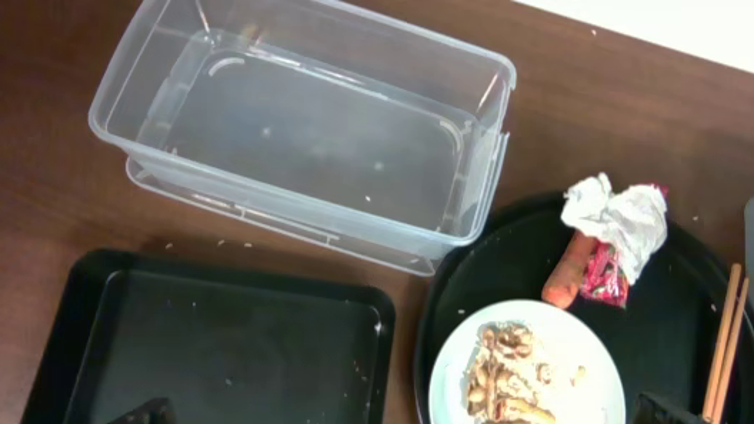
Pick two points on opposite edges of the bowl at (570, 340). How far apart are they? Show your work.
Real size ≈ 18.7 cm
Opposite edges: (430, 406), (624, 406)
Size in pixels = 624 - 430 = 194 px
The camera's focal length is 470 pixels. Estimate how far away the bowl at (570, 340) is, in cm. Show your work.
Depth = focal length · real size / size in pixels = 470 · 18.7 / 194 = 45.3 cm
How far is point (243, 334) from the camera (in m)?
0.418
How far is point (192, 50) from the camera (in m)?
0.473
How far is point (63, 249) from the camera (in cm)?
41.7
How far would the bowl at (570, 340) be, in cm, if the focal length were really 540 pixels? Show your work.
Depth = focal length · real size / size in pixels = 540 · 18.7 / 194 = 52.1 cm
